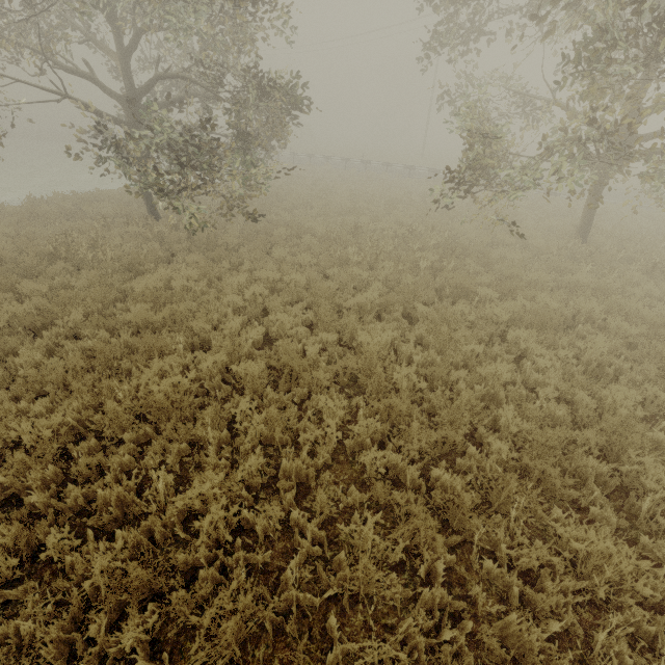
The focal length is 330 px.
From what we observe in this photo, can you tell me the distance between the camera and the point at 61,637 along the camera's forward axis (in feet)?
9.19

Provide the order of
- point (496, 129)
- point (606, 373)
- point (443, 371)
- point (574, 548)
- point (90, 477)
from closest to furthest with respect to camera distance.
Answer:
point (574, 548)
point (90, 477)
point (443, 371)
point (606, 373)
point (496, 129)

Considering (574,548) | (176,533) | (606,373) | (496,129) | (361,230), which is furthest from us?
(361,230)

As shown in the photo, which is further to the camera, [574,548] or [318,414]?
[318,414]

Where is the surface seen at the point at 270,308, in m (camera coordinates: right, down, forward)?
(-1.44, -0.57, 7.73)

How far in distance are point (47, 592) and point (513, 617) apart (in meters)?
4.37

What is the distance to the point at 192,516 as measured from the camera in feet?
12.8

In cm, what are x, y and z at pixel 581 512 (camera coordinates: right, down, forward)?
(306, 221, 408)

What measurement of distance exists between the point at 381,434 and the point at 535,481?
6.43 ft

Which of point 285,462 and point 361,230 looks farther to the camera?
point 361,230

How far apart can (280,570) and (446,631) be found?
1645 mm

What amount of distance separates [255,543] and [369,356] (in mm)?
3289

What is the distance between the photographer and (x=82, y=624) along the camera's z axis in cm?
305

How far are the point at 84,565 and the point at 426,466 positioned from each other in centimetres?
393

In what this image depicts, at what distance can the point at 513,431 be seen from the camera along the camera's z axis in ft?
14.9

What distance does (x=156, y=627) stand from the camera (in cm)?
293

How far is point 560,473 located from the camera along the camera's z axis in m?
4.11

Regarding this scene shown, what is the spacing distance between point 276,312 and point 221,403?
9.18 ft

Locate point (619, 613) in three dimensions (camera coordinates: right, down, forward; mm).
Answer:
(2633, 2576, 3047)

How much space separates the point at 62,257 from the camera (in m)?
9.42

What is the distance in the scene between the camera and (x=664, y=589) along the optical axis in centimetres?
325

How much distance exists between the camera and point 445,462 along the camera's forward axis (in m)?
4.40

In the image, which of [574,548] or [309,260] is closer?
[574,548]
